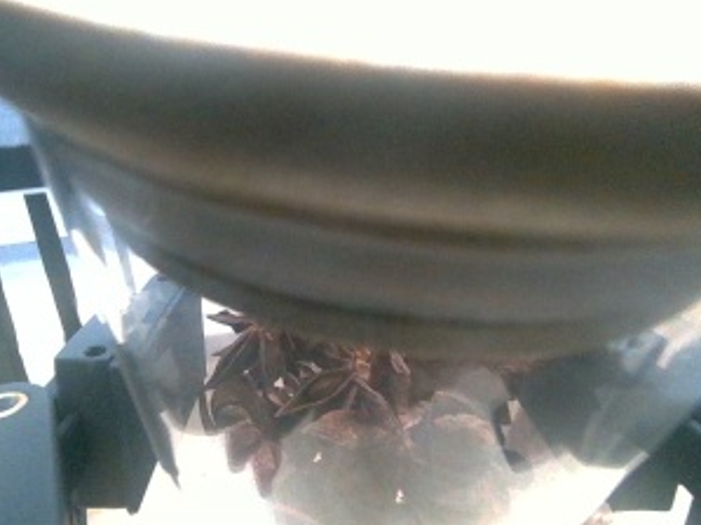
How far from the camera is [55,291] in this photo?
374mm

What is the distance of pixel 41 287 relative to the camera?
1.386 ft

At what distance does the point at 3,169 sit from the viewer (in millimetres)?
121

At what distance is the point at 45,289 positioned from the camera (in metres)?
0.421
